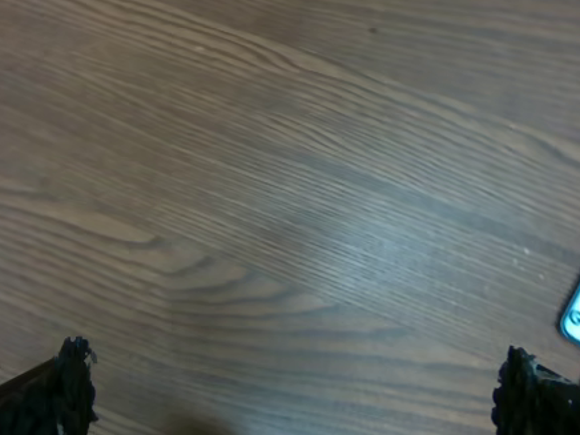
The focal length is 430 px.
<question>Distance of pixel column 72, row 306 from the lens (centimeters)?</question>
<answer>That's 30.2 cm.</answer>
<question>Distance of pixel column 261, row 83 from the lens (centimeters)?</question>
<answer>That's 31.6 cm.</answer>
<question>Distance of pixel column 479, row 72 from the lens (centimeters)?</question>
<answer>That's 30.9 cm.</answer>
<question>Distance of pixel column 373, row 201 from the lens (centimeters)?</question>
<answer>That's 30.1 cm.</answer>
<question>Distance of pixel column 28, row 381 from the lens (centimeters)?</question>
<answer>That's 7.7 cm.</answer>
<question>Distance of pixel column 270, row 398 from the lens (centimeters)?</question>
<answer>That's 28.8 cm.</answer>
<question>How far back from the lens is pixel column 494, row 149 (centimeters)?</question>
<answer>Pixel column 494, row 149 sits about 30.1 cm away.</answer>
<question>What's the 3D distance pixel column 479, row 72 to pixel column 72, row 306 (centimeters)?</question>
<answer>About 33.3 cm.</answer>
